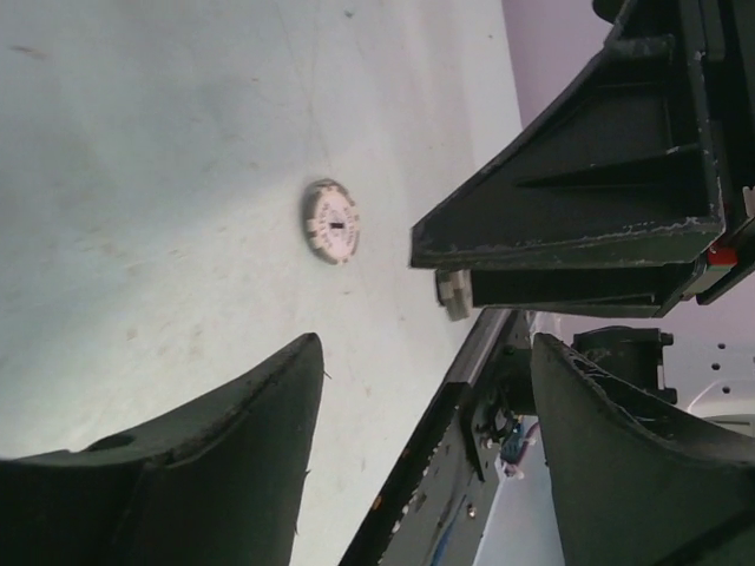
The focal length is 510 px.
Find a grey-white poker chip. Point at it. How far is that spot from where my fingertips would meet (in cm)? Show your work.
Where the fingertips would meet: at (425, 345), depth ≈ 14.9 cm
Grey-white poker chip: at (329, 206), depth ≈ 25.5 cm
Forward = object depth - fingertip depth = 25.5 - 14.9 = 10.6 cm
Right of the fingertips ≈ -4.9 cm
Down from the fingertips ≈ -5.7 cm
Distance = sqrt(forward^2 + right^2 + down^2) = sqrt(10.6^2 + (-4.9)^2 + (-5.7)^2) = 13.0 cm
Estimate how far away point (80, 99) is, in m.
0.150
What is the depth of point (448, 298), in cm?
18.5
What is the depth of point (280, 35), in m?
0.234
